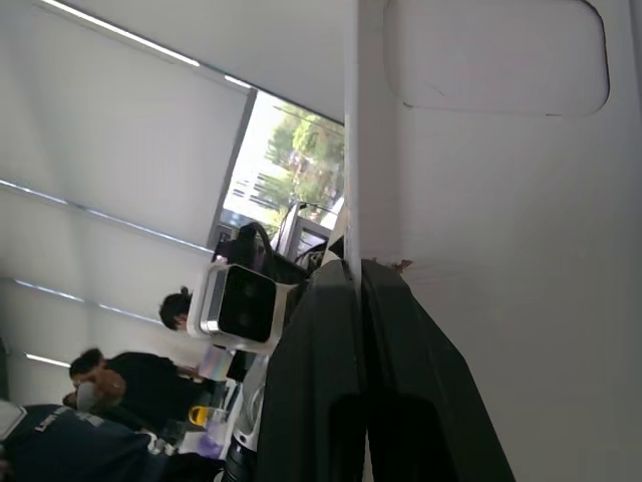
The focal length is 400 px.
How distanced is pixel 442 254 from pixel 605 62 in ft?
0.30

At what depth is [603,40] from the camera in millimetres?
133

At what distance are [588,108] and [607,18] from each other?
3.5 cm

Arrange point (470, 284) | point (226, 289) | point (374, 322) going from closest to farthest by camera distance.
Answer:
point (374, 322) < point (470, 284) < point (226, 289)

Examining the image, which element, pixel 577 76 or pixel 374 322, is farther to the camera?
pixel 577 76

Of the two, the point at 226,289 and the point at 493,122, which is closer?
the point at 493,122

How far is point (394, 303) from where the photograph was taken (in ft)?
0.24

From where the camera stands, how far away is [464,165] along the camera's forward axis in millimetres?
121

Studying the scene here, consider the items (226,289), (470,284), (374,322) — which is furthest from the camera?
(226,289)

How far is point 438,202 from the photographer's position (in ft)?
0.39

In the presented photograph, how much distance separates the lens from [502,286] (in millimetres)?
112

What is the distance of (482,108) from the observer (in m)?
0.12

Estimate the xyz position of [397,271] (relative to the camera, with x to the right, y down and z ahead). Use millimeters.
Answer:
(23, 9, 112)

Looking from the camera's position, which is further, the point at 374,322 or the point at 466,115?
the point at 466,115

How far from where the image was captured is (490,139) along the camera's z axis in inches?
4.84

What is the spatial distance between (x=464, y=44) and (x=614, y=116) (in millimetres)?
54

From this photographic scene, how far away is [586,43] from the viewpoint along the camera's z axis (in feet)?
0.43

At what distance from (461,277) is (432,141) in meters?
0.04

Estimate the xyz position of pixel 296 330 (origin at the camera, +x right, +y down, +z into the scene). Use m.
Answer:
(-0.004, 0.016, 0.073)

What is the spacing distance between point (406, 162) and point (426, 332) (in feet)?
0.21

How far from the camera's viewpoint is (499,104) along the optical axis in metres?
0.13

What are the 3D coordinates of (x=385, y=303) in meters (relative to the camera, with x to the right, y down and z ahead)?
(0.013, 0.012, 0.073)

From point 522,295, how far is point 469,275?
16 mm
